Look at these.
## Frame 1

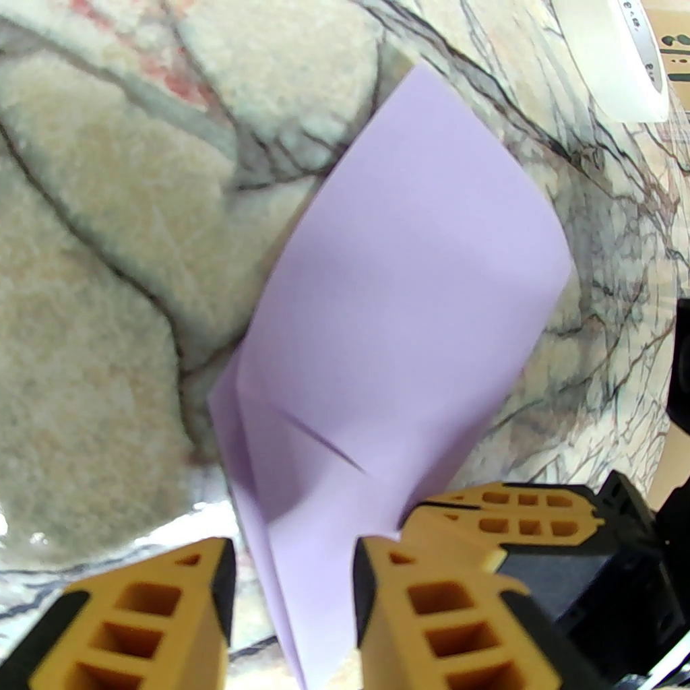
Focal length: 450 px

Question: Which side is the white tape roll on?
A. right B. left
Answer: A

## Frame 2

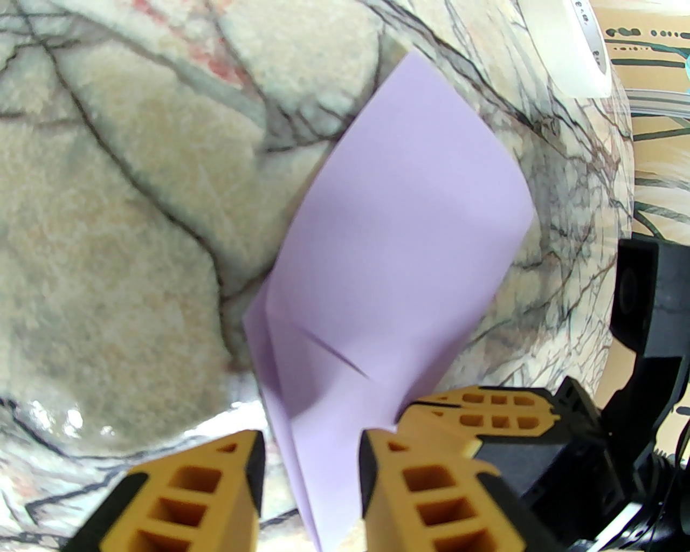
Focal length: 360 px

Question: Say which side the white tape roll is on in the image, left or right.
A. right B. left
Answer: A

